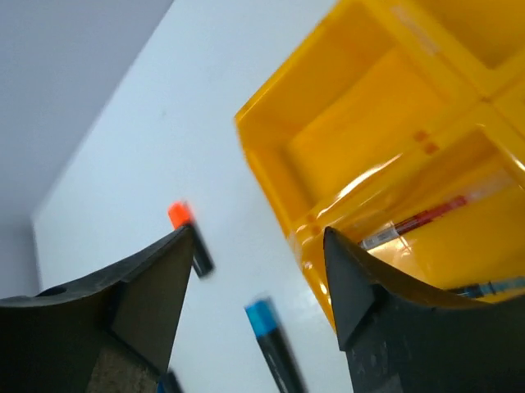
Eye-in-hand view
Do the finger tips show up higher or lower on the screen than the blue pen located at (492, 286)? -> The finger tips are higher in the picture.
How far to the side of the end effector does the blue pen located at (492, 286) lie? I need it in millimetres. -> 158 millimetres to the right, roughly.
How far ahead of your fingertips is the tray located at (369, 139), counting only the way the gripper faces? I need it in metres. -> That'd be 0.136 metres.
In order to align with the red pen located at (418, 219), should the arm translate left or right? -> From what I can see, right.
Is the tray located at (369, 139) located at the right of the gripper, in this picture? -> yes
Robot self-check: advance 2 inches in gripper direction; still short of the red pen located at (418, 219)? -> yes
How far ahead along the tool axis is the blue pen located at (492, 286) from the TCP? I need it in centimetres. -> Looks like 1.1 centimetres.
